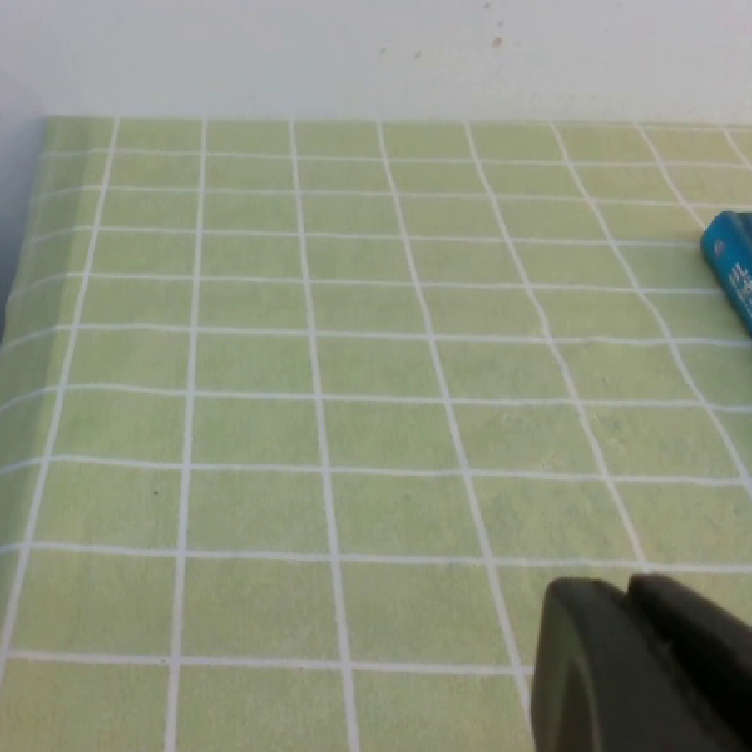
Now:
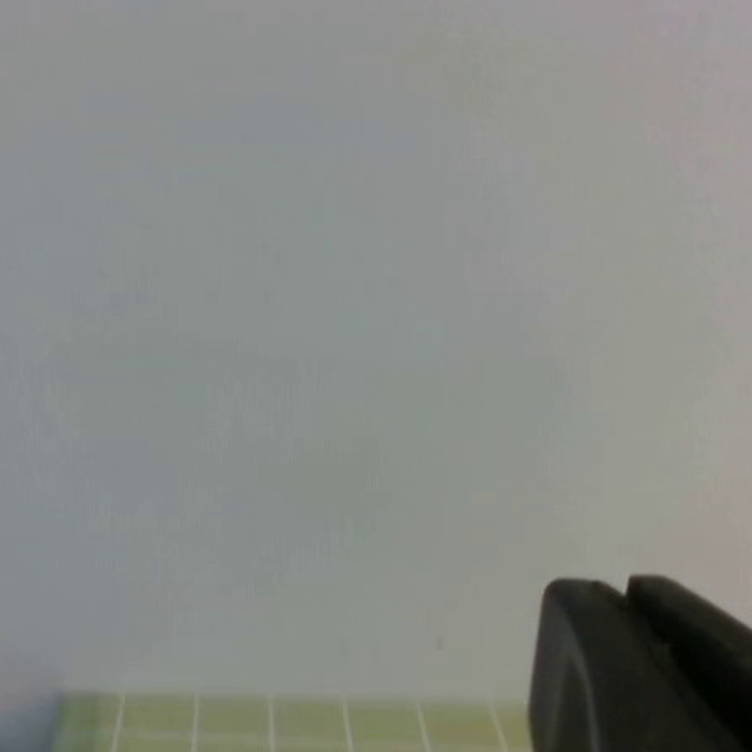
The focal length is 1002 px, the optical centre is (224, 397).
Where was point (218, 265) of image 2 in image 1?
out of view
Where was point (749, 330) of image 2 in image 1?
out of view
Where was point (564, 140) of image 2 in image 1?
out of view
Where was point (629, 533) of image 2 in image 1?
out of view
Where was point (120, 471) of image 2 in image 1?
out of view
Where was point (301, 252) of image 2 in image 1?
out of view
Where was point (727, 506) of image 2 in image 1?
out of view
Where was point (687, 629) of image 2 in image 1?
on the gripper
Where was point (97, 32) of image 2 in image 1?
out of view
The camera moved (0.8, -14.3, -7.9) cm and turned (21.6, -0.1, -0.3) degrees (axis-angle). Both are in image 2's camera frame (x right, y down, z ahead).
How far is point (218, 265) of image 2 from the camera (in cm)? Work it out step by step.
In image 1: out of view, so can't triangulate
Estimated depth ≈ 54.0 cm
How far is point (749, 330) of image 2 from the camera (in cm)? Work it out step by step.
In image 1: out of view, so can't triangulate
Estimated depth ≈ 55.3 cm
